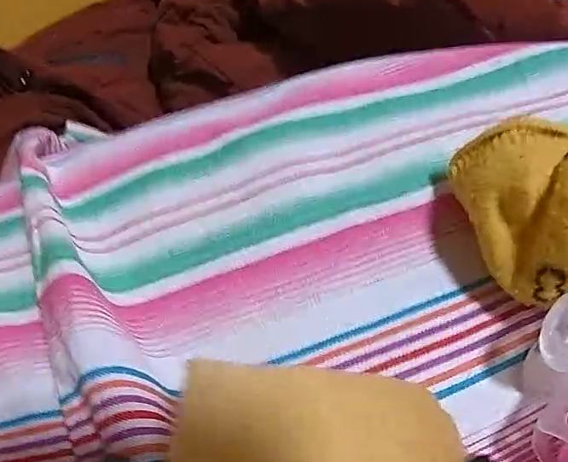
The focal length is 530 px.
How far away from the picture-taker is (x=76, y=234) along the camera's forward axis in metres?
0.200

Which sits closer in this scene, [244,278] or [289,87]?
[244,278]

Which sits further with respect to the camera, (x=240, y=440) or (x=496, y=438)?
(x=496, y=438)

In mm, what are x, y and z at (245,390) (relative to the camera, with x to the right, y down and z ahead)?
(-8, 33, 106)

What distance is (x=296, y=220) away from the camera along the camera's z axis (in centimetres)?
19.5

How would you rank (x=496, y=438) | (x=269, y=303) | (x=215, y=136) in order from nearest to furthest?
(x=496, y=438) → (x=269, y=303) → (x=215, y=136)

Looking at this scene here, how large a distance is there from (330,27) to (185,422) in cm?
32.7

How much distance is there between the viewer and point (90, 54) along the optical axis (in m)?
0.539

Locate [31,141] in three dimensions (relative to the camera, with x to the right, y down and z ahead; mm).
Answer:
(-123, -47, 235)

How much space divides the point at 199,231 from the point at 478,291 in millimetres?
103

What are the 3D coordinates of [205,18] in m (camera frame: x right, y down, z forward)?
(-0.076, -0.211, 0.486)

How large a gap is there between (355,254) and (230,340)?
53 mm

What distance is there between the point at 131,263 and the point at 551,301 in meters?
0.145

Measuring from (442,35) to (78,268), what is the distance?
0.234 m

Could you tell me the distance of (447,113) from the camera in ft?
0.742

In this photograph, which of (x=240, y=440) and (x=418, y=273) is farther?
(x=418, y=273)

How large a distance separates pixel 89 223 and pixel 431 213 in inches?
5.28

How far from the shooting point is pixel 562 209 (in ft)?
0.454

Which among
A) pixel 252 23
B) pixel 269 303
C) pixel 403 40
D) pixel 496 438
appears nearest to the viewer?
pixel 496 438

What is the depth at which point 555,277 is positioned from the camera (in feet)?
0.463

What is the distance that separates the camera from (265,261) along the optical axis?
0.185 m

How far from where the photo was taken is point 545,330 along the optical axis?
0.134 meters

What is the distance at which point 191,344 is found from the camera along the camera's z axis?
0.546 feet
